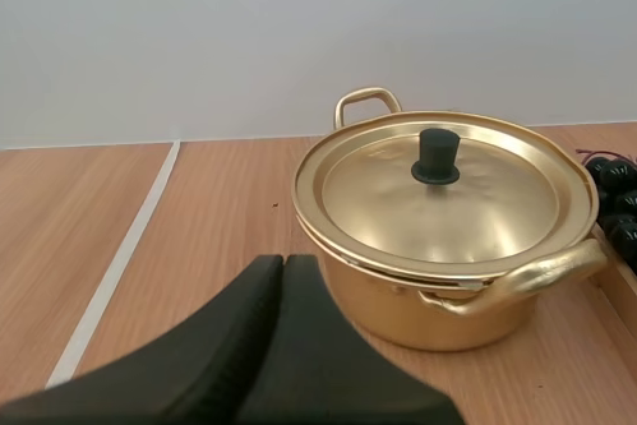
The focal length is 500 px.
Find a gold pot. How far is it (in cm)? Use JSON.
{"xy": [433, 315], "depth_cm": 24.4}
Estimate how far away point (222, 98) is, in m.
0.48
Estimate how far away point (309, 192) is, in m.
0.28
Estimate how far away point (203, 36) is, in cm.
44.6
